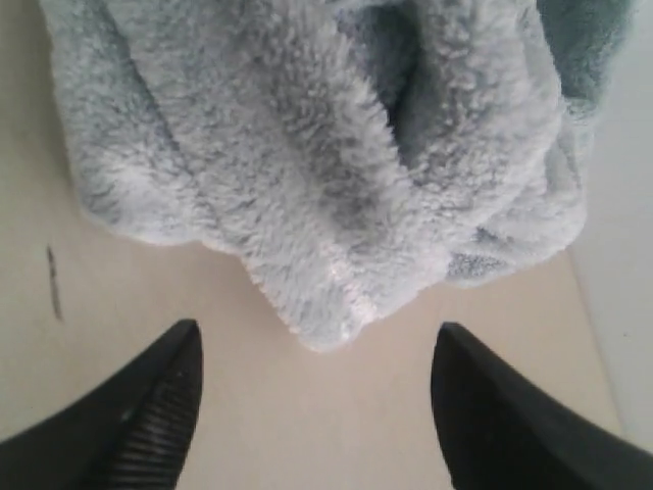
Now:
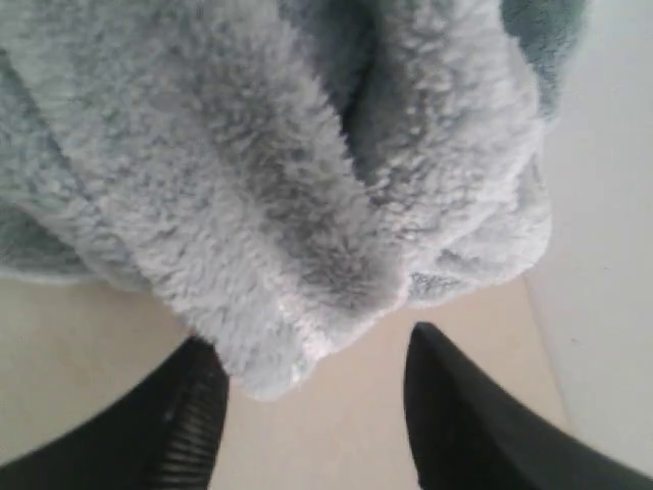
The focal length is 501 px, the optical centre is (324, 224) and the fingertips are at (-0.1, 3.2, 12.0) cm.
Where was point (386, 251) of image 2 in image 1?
[426, 227]
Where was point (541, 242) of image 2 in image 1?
[572, 225]
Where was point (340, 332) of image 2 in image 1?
[383, 299]
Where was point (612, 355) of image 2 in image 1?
out of view
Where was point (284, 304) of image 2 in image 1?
[336, 269]
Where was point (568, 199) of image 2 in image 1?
[625, 195]
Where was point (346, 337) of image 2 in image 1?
[389, 304]
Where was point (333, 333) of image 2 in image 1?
[378, 299]
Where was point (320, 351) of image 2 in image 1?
[366, 315]
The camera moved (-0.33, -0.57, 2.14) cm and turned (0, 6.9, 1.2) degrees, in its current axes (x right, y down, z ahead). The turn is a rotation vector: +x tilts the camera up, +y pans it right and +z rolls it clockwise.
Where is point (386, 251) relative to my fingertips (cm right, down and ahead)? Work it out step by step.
Same point in image 1: (426, 227)
Lens distortion: small
Corrected for the turn = (426, 227) rotated by (0, -6.9, -1.2) degrees = (364, 225)
Shift in y = 225 - 251 = -26 px
Pixels from centre = 225 - 224 = 1 px
Depth = (focal length * move down - pixels from centre * move ahead) / shift = (501 * (-0.57) - 1 * 2.14) / (-26) = (-285.57 - 2.14) / (-26) = -287.71 / (-26) = 11.1 cm
Right of the camera = (x - centre x) * depth / focal length = (386 - 324) * 11.1 / 501 = 1.4 cm
Down from the camera = (y - centre y) * depth / focal length = (251 - 224) * 11.1 / 501 = 0.6 cm
Offset = (right, down, depth) - fingertips = (1.4, 0.6, 11.1) - (-0.1, 3.2, 12.0) = (1.5, -2.6, -0.9) cm
Is that point where the fingertips would close? no
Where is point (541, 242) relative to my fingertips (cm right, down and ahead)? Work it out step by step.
Same point in image 1: (572, 225)
Lens distortion: small
Corrected for the turn = (572, 225) rotated by (0, -6.9, -1.2) degrees = (501, 221)
Shift in x = 501 - 541 = -40 px
Pixels from centre = 501 - 324 = 177 px
Depth = (focal length * move right - pixels from centre * move ahead) / shift = (501 * (-0.33) - 177 * 2.14) / (-40) = (-165.33 - 378.78) / (-40) = -544.11 / (-40) = 13.6 cm
Right of the camera = (x - centre x) * depth / focal length = (541 - 324) * 13.6 / 501 = 5.9 cm
Down from the camera = (y - centre y) * depth / focal length = (242 - 224) * 13.6 / 501 = 0.5 cm
Offset = (right, down, depth) - fingertips = (5.9, 0.5, 13.6) - (-0.1, 3.2, 12.0) = (6.0, -2.7, 1.6) cm
Is that point where the fingertips would close? no
